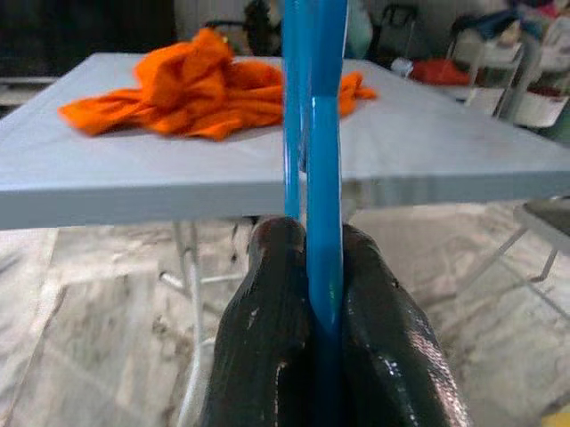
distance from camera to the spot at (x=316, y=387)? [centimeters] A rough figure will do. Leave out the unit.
6

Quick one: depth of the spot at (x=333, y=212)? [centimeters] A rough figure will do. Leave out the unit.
7

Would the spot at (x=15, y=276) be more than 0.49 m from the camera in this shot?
yes

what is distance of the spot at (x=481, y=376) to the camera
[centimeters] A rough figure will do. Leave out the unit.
99

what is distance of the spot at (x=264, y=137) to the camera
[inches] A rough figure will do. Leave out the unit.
17

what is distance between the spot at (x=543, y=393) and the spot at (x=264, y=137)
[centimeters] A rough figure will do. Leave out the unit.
107

